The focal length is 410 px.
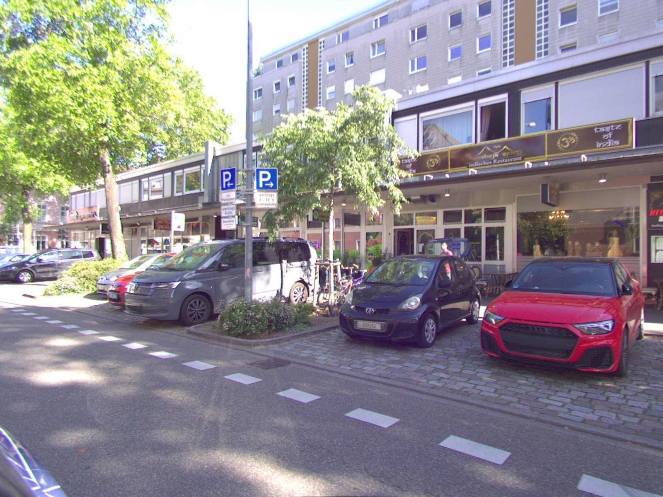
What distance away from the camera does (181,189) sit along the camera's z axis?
27641mm

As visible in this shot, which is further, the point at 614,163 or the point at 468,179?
the point at 468,179

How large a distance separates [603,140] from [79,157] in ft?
60.0

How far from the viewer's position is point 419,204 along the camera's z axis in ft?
50.0

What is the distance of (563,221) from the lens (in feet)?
52.1

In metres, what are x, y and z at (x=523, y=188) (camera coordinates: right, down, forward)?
(6.12, -1.86, 12.91)

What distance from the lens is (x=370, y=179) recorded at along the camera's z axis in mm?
10264

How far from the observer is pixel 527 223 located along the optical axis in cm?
1301

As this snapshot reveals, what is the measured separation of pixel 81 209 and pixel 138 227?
11195 mm

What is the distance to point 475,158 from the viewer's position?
11.9 meters

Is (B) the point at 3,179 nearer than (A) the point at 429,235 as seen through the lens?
No

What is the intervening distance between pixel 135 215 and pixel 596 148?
96.2 feet

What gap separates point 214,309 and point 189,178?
2206 cm

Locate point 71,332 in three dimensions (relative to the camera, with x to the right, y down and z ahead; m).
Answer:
(-5.22, 1.64, 8.51)

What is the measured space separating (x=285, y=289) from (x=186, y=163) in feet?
59.2

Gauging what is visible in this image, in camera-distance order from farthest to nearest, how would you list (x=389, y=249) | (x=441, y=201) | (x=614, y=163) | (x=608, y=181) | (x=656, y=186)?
(x=389, y=249) → (x=441, y=201) → (x=608, y=181) → (x=656, y=186) → (x=614, y=163)

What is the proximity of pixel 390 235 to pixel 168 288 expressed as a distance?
9.38 m

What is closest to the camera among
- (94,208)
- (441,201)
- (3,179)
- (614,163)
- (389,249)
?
(614,163)

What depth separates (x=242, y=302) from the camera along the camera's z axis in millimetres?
9914

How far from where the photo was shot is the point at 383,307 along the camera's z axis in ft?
21.5

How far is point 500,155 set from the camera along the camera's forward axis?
11.4 m

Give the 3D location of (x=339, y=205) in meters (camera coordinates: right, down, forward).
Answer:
(0.37, -1.79, 17.78)

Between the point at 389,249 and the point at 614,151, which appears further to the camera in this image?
the point at 389,249
